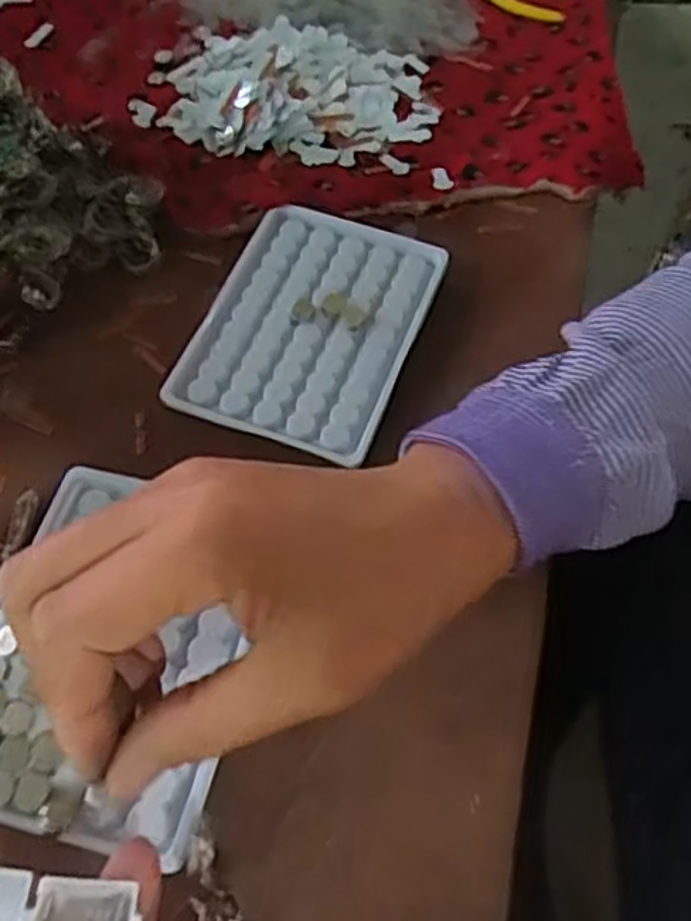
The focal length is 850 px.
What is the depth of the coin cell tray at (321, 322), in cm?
40.0
